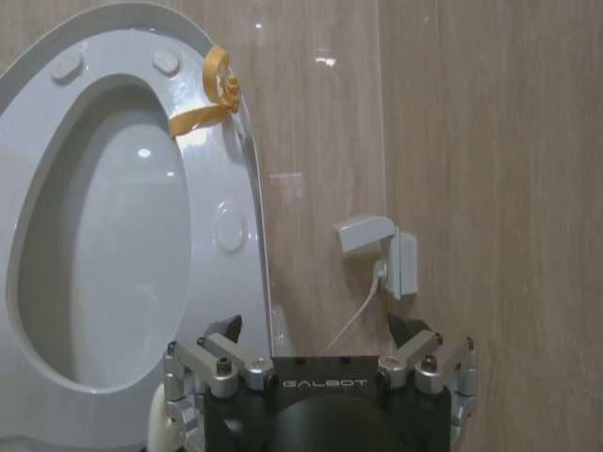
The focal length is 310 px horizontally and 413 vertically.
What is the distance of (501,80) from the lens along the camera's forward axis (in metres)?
0.382

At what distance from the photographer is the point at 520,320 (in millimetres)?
377

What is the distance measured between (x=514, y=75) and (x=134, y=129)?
49.1 centimetres

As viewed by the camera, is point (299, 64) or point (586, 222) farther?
point (299, 64)

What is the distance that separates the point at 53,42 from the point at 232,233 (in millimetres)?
302

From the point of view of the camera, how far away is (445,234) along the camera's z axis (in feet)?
1.725

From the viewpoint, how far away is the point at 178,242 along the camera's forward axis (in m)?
0.403

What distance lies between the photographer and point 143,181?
413mm

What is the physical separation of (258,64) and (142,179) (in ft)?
1.409

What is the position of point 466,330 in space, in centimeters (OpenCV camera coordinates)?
(26.2, 12.0, 48.4)

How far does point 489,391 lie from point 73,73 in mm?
658

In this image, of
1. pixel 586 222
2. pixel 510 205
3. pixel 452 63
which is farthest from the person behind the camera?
pixel 452 63

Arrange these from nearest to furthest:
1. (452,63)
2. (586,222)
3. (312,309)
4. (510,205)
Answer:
(586,222) < (510,205) < (452,63) < (312,309)

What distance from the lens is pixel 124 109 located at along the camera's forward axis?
0.416m

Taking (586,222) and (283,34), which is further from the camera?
(283,34)

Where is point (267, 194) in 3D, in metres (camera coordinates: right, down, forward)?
(-0.087, -0.066, 0.726)

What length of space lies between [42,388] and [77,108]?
25.6 centimetres

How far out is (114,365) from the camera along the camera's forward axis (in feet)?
1.234

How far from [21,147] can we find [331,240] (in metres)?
0.561

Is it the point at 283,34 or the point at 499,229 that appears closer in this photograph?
the point at 499,229

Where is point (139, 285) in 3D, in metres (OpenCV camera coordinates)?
(-0.214, 0.054, 0.397)

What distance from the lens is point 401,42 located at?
0.643 m

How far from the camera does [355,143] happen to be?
757 millimetres
